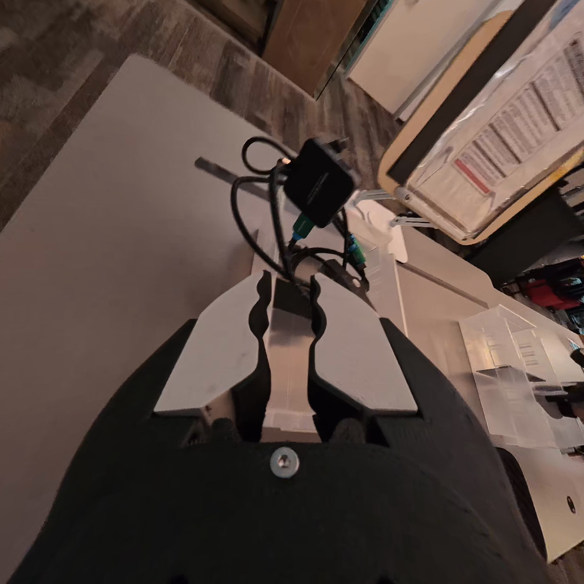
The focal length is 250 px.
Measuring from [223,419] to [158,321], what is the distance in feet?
0.799

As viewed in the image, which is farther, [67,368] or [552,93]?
[552,93]

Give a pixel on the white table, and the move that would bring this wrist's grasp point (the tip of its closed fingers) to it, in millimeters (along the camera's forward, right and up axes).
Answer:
[110, 221], offset (135, -206, 71)

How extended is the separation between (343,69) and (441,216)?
4.025 metres

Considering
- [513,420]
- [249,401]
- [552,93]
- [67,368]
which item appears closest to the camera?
[249,401]

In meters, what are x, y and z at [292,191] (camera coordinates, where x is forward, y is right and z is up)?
(0.244, 0.000, 0.101)

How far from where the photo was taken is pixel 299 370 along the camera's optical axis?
0.339m

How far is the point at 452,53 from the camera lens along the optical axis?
118.49 inches

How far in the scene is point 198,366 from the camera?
7.5 centimetres

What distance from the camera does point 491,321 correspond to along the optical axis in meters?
0.586

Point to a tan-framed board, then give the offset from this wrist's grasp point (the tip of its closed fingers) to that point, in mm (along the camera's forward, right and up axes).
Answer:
(474,126), offset (228, 277, 242)

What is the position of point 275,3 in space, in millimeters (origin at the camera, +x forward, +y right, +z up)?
(2188, -148, 2576)

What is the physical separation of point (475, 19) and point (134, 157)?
14.670 ft

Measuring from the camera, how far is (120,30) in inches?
54.76

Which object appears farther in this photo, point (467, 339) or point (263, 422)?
point (467, 339)

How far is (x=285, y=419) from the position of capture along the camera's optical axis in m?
0.291

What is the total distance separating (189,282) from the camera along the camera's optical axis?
302 millimetres

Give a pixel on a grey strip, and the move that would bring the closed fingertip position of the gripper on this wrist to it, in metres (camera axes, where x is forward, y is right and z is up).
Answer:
(218, 171), offset (0.253, -0.119, 0.186)

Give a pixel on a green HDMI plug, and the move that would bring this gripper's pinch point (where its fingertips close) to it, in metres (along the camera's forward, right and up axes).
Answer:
[301, 226], offset (0.120, 0.011, 0.062)

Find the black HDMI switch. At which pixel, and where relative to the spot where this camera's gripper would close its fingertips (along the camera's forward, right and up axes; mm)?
(319, 183), offset (81, 25, 90)

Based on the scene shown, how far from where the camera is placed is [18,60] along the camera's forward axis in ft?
3.344

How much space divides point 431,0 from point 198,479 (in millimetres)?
4419
